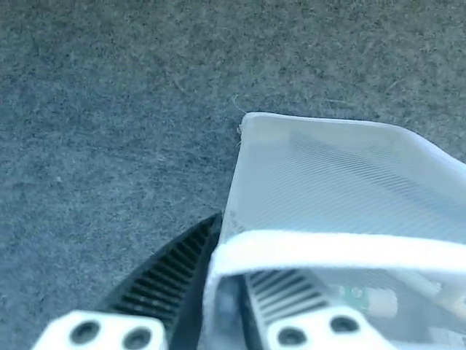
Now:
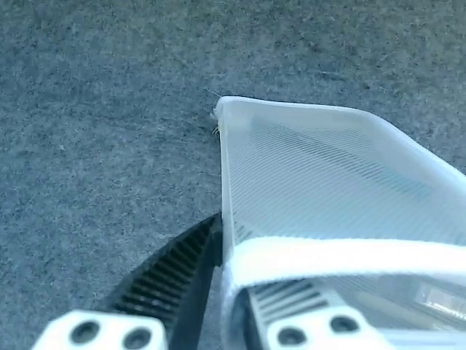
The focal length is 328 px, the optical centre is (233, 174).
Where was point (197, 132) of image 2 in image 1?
[200, 163]
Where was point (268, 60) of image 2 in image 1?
[273, 87]
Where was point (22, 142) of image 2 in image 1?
[18, 173]
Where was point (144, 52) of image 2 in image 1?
[144, 81]
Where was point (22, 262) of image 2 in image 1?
[16, 298]
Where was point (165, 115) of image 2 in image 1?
[166, 145]
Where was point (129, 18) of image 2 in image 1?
[129, 45]
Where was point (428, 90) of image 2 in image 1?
[441, 118]
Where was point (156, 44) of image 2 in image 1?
[156, 72]
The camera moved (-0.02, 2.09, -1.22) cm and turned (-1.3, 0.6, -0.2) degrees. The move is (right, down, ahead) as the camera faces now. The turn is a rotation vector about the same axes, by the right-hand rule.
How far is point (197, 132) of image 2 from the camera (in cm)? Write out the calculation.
Match in image 1: (200, 163)
Lens distortion: small
Without the rotation = (200, 163) rotated by (1.3, -0.6, 0.2) degrees = (197, 155)
Disparity in y = 155 - 132 = 23 px
Pixels from centre = 155 - 174 = -19 px
Depth = (focal length * move down - pixels from centre * move ahead) / disparity = (328 * 2.09 - (-19) * (-1.22)) / 23 = (685.52 - 23.18) / 23 = 662.34 / 23 = 28.8 cm
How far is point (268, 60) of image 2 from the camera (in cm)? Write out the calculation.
Match in image 1: (273, 87)
Lens distortion: small
Without the rotation = (273, 87) rotated by (1.3, -0.6, 0.2) degrees = (270, 79)
Disparity in y = 79 - 60 = 19 px
Pixels from centre = 79 - 174 = -95 px
Depth = (focal length * move down - pixels from centre * move ahead) / disparity = (328 * 2.09 - (-95) * (-1.22)) / 19 = (685.52 - 115.9) / 19 = 569.62 / 19 = 30.0 cm
